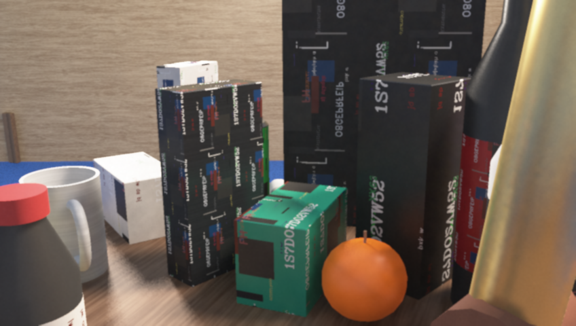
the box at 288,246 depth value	45.5 centimeters
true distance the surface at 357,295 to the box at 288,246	6.8 centimeters
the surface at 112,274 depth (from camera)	54.7 centimeters
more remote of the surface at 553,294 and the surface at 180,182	the surface at 180,182
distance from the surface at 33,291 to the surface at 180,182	22.6 centimeters
